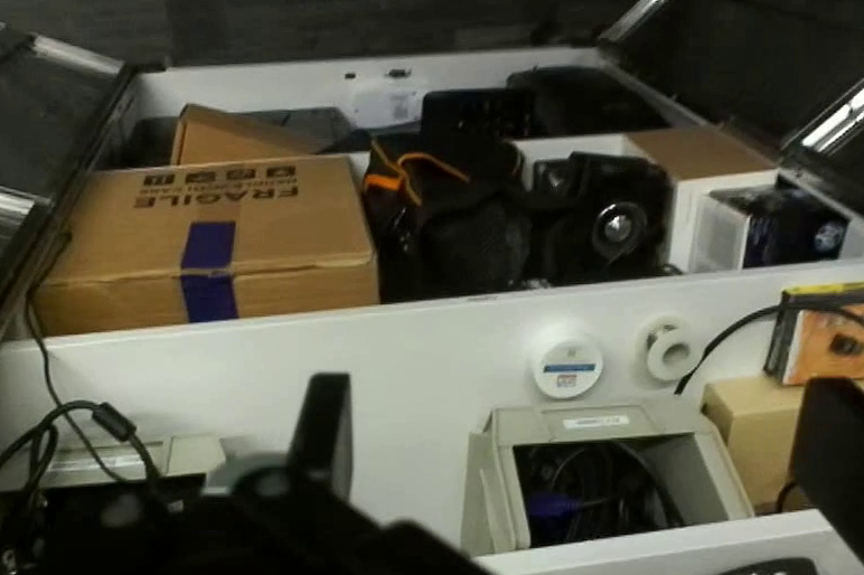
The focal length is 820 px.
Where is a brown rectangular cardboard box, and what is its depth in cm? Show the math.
Position in the image: (206, 241)
Edges: (60, 255), (366, 227)
Span in the image = √((366 − 60)² + (255 − 227)²) = 307 px
True span ≈ 30.7 cm
Depth = focal length × true span ÷ span in the image = 820 × 30.7 ÷ 307 = 82.0 cm
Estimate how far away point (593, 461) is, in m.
0.75
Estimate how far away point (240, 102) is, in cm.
145.0
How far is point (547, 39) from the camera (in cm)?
162.2
